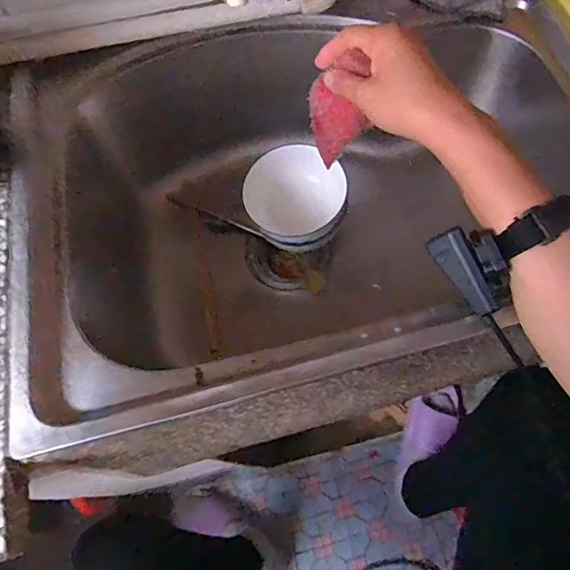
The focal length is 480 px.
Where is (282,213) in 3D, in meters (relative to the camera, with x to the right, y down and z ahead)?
(-0.001, -0.090, 0.602)

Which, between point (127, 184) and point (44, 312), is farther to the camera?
point (127, 184)

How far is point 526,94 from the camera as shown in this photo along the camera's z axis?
1.643 feet

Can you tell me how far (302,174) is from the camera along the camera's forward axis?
0.581 metres

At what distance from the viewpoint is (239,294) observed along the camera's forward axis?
61.9cm

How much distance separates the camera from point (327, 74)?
42.4 cm

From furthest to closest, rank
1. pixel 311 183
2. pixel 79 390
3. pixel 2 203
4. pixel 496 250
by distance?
1. pixel 311 183
2. pixel 2 203
3. pixel 79 390
4. pixel 496 250

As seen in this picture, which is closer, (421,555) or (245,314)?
(245,314)

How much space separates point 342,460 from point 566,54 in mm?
878

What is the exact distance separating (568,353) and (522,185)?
0.124 metres

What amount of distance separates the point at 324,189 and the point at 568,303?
1.051 ft

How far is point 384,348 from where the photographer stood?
0.365 metres

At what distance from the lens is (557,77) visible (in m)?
0.473

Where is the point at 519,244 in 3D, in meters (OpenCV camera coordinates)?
(0.169, -0.029, 0.330)

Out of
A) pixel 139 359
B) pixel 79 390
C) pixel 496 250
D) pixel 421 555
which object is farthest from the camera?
pixel 421 555

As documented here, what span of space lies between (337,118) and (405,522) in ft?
2.901

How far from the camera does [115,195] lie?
53.2cm

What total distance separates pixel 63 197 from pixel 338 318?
13.38 inches

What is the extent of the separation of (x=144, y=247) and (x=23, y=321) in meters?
0.179

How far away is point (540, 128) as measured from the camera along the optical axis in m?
0.490

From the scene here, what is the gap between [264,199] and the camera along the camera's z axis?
1.999 ft

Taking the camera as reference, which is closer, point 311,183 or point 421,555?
point 311,183

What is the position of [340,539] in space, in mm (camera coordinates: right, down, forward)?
(121, 531, 1029)
